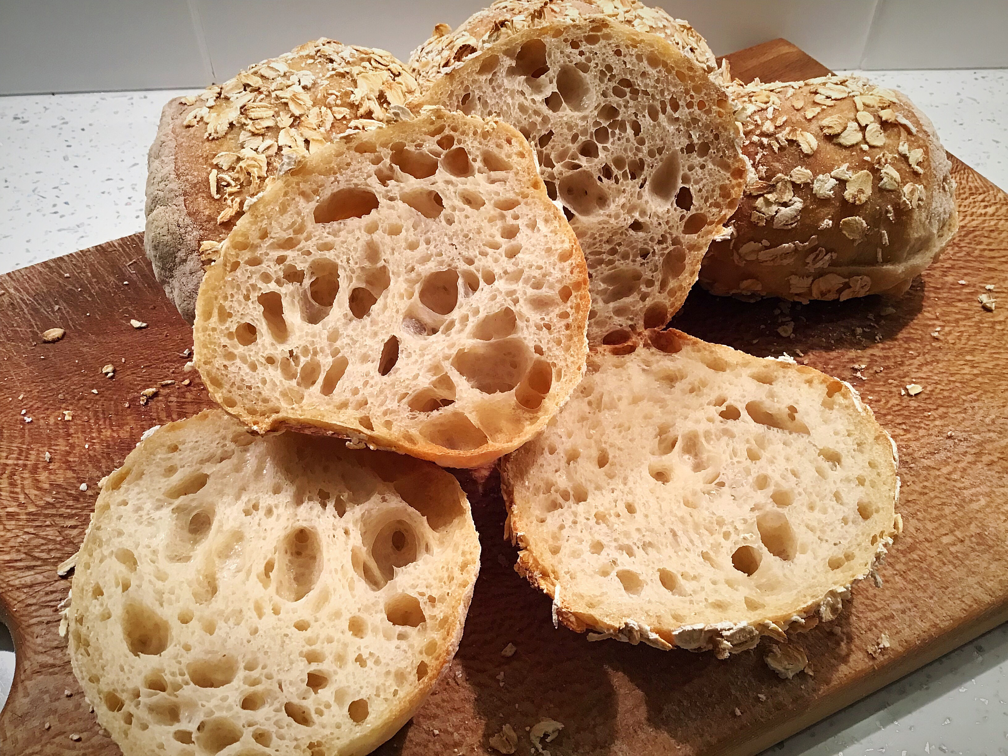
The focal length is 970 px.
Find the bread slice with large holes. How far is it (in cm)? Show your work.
Pixel: (701, 497)
Edges: (510, 512), (897, 482)
Size in the image = sqrt((897 - 510)**2 + (512 - 482)**2) = 388 px
Real size ~ 9.3 cm
Depth = focal length * real size / size in the image = 970 * 9.3 / 388 = 23.2 cm
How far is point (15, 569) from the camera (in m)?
0.250
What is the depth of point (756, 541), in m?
0.227
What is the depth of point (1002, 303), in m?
0.302
